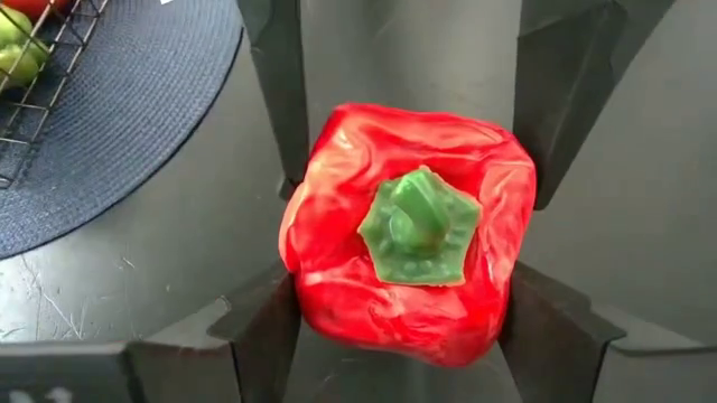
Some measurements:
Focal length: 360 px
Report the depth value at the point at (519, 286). 8.6 centimeters or so.
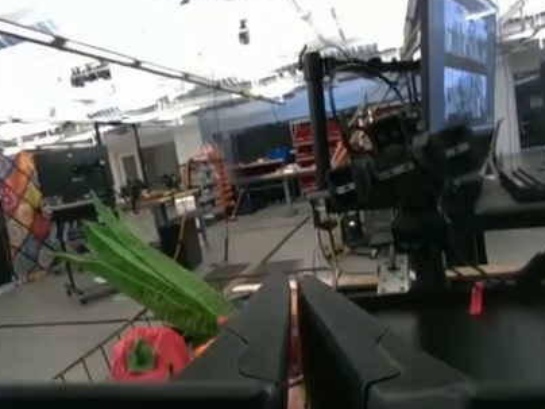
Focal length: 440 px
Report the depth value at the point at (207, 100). 574.1 centimeters or so.
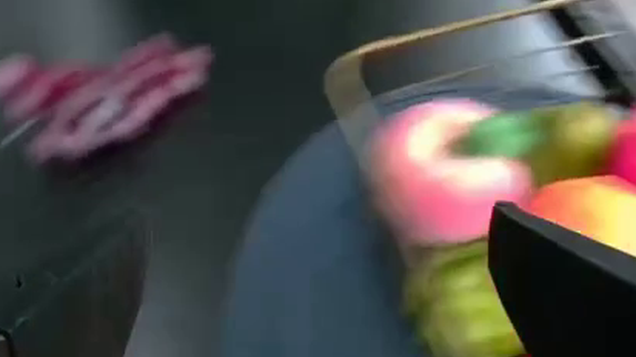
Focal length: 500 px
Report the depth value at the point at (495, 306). 25.2 centimeters or so.
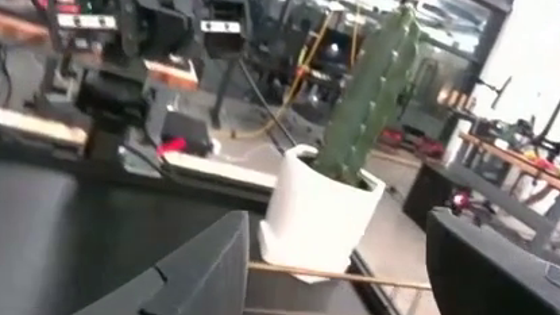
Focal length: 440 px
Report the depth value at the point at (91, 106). 60.7 centimeters or so.
